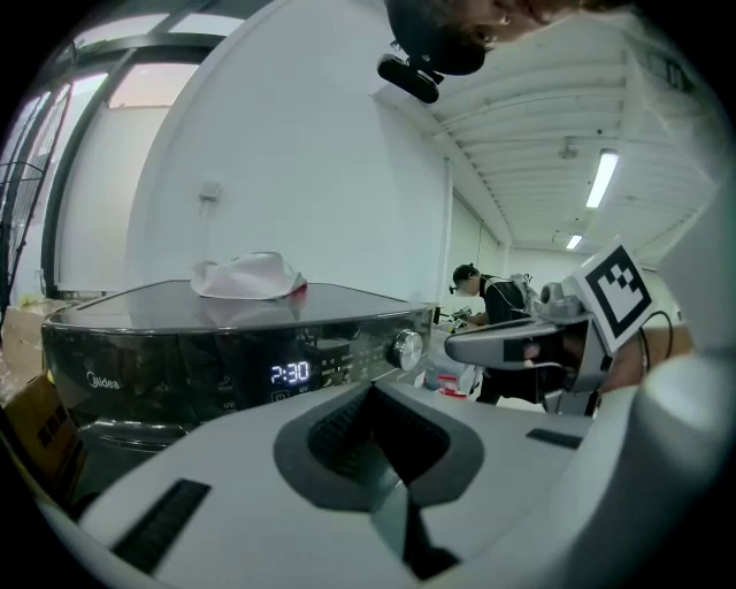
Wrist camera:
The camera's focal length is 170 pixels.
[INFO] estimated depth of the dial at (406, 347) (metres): 0.249
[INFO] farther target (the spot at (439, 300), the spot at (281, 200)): spot at (439, 300)
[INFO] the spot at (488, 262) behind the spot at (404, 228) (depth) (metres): 2.088
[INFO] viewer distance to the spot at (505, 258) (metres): 3.971
